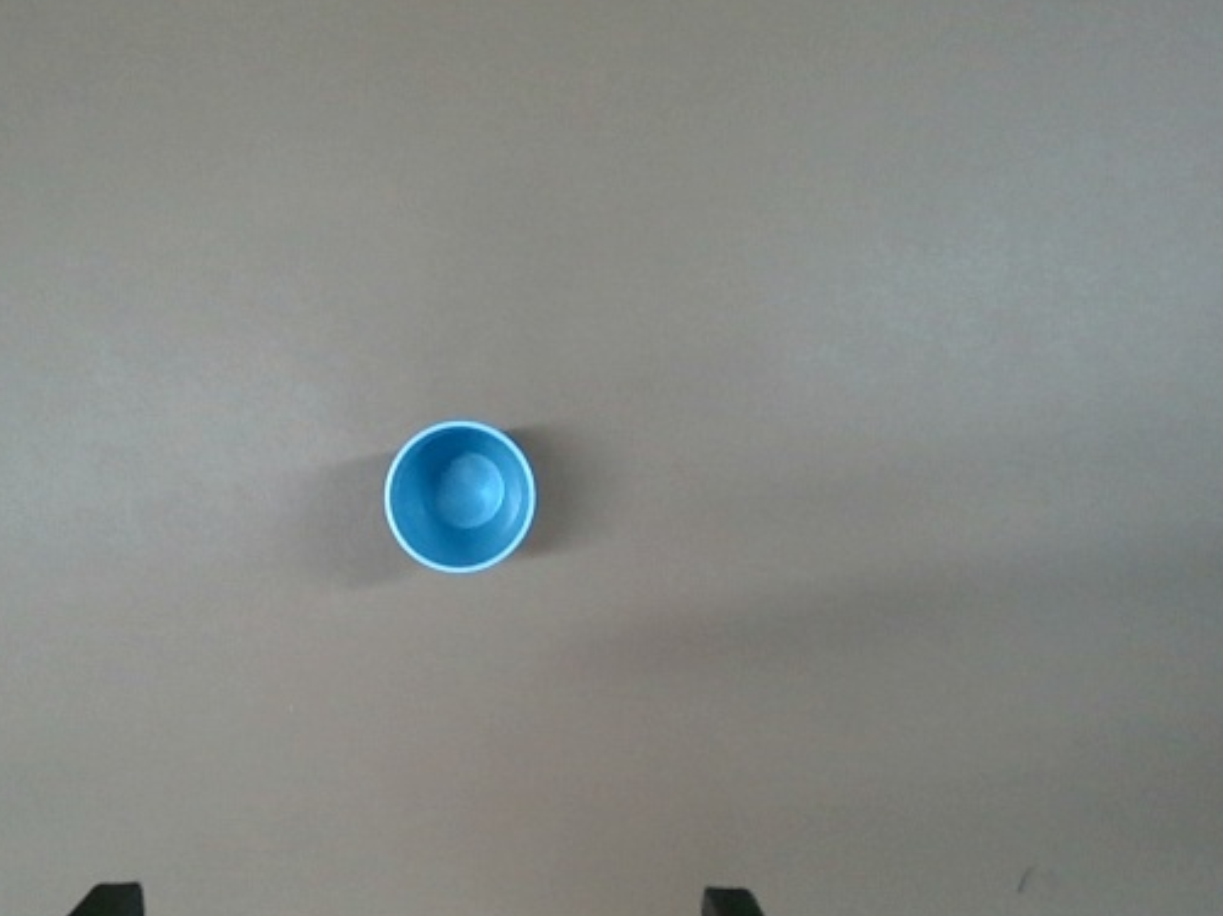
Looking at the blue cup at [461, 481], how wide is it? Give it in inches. 3.2 inches
